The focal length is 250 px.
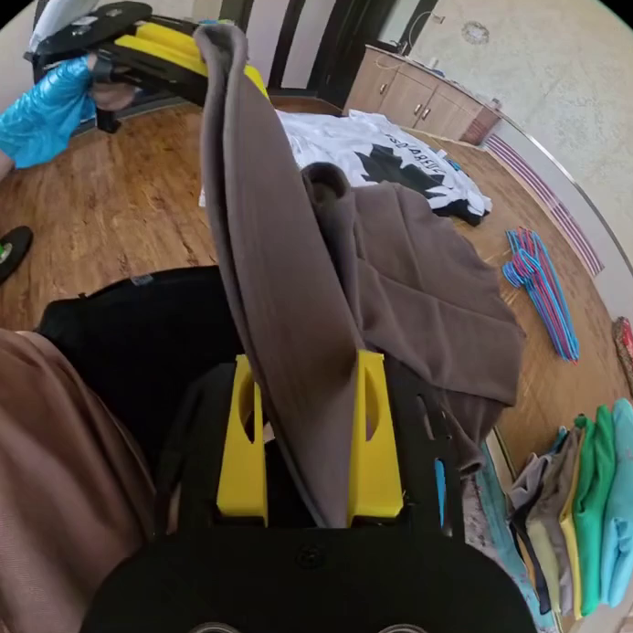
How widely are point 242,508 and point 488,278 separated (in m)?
0.63

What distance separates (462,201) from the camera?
25.95 inches

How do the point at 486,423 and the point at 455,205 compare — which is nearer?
the point at 486,423

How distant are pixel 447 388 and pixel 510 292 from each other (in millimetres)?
455

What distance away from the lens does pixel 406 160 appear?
74.1 cm

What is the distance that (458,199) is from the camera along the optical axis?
0.65 metres

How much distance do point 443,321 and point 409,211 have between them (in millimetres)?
268

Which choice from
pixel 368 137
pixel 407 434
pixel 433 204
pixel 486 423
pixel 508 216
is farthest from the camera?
pixel 508 216

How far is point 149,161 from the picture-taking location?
1.36 m

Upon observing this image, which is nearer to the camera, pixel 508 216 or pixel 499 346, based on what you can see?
pixel 499 346

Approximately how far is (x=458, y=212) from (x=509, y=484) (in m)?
0.70

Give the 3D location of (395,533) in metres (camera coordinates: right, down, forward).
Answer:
(0.018, 0.047, 0.041)

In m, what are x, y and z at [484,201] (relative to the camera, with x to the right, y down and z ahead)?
(0.557, -0.404, 0.717)

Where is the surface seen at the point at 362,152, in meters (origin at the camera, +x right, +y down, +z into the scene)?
(0.129, -0.471, 0.652)

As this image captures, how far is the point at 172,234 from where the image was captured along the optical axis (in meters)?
1.10

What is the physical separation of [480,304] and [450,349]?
16.5 cm

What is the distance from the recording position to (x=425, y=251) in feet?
1.55

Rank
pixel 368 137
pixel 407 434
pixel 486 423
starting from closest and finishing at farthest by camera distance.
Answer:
pixel 407 434
pixel 486 423
pixel 368 137

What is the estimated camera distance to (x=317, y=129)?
26.74 inches

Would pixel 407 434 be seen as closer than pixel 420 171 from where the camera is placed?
Yes

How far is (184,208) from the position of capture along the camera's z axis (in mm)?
1196

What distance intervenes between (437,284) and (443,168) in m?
0.63

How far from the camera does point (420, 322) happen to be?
1.227 ft
